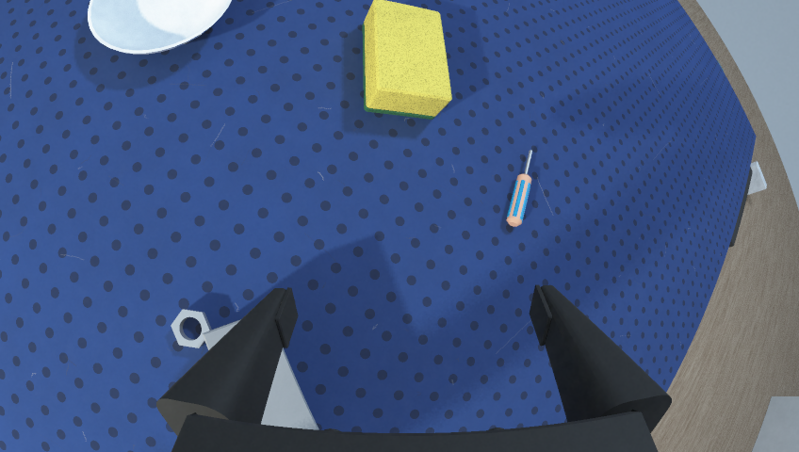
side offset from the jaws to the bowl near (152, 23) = left by 23.9 cm
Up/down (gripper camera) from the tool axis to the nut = down
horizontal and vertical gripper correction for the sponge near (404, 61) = left by 0.6 cm, then up by 6.0 cm
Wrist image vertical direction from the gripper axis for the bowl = up
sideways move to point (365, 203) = left by 3.7 cm
